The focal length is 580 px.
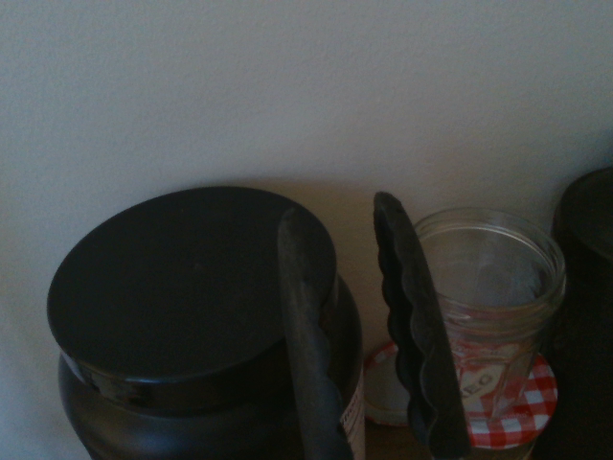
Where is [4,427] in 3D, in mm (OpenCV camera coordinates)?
(-187, 125, 360)

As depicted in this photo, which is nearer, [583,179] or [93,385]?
[93,385]

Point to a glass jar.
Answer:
(493, 278)

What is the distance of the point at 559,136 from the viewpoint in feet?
0.989

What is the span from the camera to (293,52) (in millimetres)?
248

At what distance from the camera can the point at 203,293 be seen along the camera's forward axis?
0.218 metres

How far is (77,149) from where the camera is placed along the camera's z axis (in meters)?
0.257

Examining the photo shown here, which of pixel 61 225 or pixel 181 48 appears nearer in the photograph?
pixel 181 48

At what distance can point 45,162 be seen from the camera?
25.8 centimetres

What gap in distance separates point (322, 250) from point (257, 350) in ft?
0.166

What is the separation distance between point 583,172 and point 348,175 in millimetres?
133

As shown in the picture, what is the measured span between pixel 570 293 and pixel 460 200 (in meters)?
0.071

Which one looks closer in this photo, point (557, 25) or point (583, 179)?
point (557, 25)

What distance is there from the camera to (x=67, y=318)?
0.696 feet

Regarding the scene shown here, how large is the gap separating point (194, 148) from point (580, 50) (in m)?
0.185

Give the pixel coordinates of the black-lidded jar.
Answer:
(192, 288)

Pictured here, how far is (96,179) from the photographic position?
26.8 centimetres

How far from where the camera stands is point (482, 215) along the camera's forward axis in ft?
0.995

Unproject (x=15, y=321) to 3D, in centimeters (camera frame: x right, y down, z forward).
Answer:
(-15.4, 5.1, 31.0)
